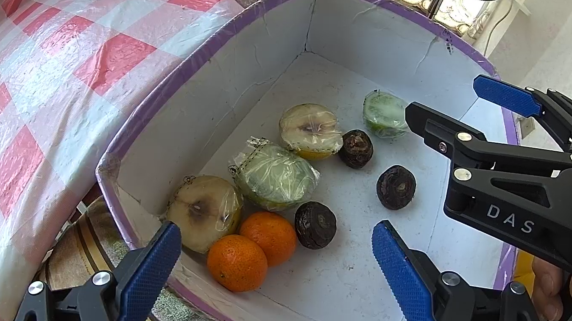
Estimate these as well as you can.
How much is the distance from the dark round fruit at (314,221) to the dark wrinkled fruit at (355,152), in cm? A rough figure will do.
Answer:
approx. 8 cm
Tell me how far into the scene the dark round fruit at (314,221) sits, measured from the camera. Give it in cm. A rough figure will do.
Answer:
approx. 20 cm
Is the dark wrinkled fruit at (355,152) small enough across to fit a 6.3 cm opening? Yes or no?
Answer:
yes
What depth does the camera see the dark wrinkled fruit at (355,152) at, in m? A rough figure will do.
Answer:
approx. 0.25 m
